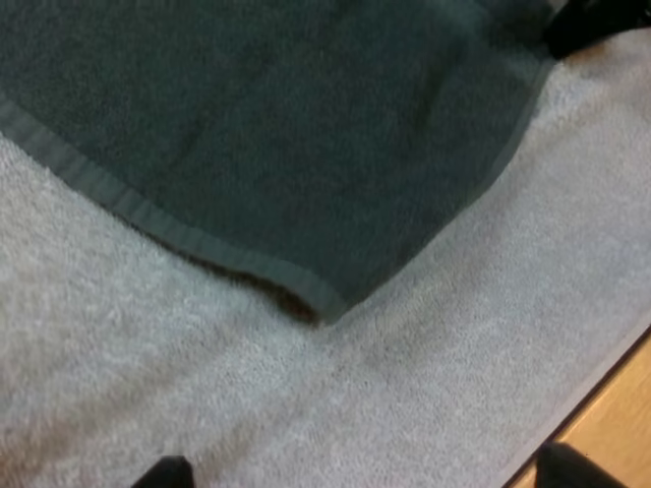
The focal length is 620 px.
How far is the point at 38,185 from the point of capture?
0.941 feet

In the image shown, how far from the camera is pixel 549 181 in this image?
385mm

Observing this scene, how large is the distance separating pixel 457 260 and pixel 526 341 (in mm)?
62

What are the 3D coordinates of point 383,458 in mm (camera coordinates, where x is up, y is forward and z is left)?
(-104, 320, -23)

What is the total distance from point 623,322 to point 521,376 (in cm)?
8.2

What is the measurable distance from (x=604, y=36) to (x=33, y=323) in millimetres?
359

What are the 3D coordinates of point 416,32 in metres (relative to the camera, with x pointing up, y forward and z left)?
(0.130, 0.362, -0.045)

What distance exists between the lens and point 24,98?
29.1 cm

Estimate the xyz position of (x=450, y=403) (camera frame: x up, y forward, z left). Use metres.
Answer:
(-0.080, 0.336, -0.060)

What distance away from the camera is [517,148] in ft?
1.25

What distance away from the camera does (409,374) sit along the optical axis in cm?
33.1

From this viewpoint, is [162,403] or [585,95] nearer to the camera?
[162,403]

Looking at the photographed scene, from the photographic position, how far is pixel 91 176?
29.5 centimetres

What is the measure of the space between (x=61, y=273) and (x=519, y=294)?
24.4 centimetres

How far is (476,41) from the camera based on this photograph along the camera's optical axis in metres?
0.38

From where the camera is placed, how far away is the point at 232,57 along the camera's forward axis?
12.87 inches

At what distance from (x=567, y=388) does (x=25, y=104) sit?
322 mm

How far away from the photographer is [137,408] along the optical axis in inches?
11.24

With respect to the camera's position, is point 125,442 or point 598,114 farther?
point 598,114

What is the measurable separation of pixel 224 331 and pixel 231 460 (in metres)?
0.06

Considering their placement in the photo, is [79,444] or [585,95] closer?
[79,444]
